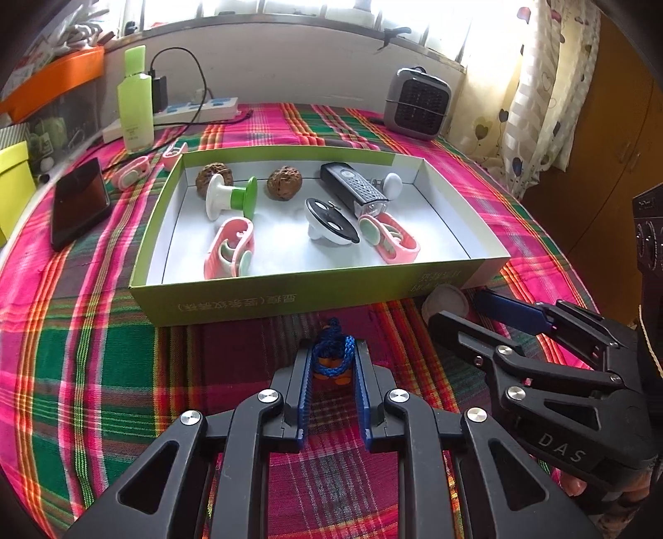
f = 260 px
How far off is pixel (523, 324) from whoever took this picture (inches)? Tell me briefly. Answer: Pixel (523, 324) lies at roughly 5.0 in from the camera.
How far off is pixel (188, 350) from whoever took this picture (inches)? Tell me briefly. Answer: Pixel (188, 350) lies at roughly 4.5 in from the camera.
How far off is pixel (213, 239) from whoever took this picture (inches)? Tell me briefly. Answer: Pixel (213, 239) lies at roughly 6.3 in from the camera.
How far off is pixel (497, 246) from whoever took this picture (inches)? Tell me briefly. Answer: Pixel (497, 246) lies at roughly 6.6 in from the camera.
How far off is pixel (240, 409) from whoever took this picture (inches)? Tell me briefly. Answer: Pixel (240, 409) lies at roughly 2.8 in from the camera.
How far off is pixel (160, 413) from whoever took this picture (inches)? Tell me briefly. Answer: Pixel (160, 413) lies at roughly 3.6 in from the camera.
